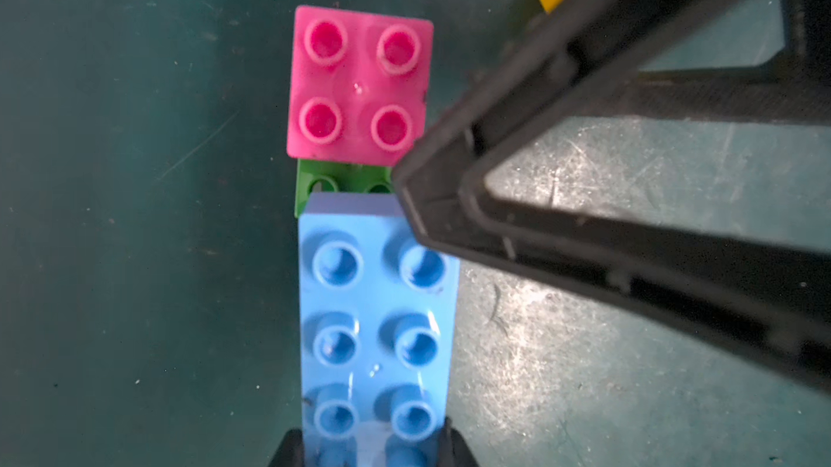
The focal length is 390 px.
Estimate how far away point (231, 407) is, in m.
0.16
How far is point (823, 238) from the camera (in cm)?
16.1
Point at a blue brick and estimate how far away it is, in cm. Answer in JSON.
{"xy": [377, 284], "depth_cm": 8.0}
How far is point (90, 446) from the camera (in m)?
0.15
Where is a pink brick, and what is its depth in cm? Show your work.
Location: (362, 55)
Edge pixels: (291, 81), (426, 93)
Span in the image = √((426 − 291)² + (93 − 81)²) = 136 px
Actual span ≈ 2.9 cm
Depth = focal length × actual span ÷ span in the image = 390 × 2.9 ÷ 136 = 8.3 cm
